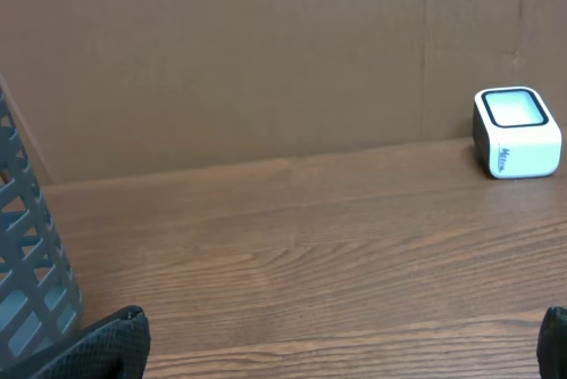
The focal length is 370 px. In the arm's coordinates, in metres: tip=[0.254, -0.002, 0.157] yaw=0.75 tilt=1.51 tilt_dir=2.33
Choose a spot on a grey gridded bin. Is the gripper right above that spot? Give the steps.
Grey gridded bin: pixel (26, 294)
Where the gripper would land: below the image
Gap right in the image ~ -0.213 m
Gap up in the image ~ 0.111 m
Image right, in the arm's axes = (cos(yaw), sin(yaw)) = (cos(0.75), sin(0.75)) = (0.732, 0.682)
Image up, in the arm's axes = (-sin(yaw), cos(yaw)) = (-0.682, 0.732)
Move = gap right * image right + gap up * image up = -0.213 * (0.732, 0.682) + 0.111 * (-0.682, 0.732) = (-0.232, -0.064) m
New position = tip + move = (0.254, -0.002) + (-0.232, -0.064) = (0.022, -0.066) m
Length of the move = sqrt((-0.232)**2 + (-0.064)**2) = 0.241 m
Lined up (within 0.02 m)? 0.241 >= 0.02, so no
